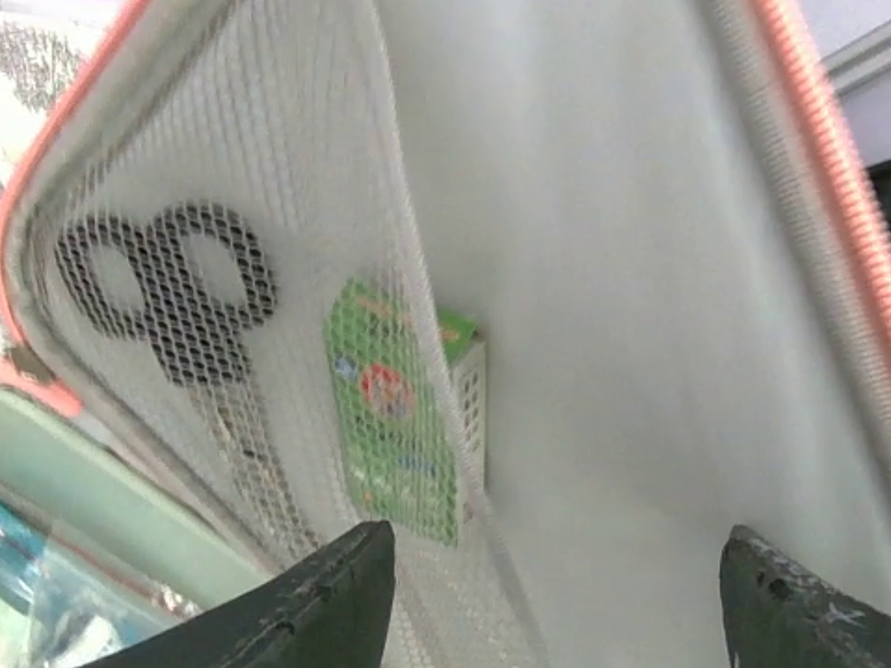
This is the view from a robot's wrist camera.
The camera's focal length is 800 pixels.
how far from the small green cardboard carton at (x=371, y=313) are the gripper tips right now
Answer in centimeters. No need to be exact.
8 cm
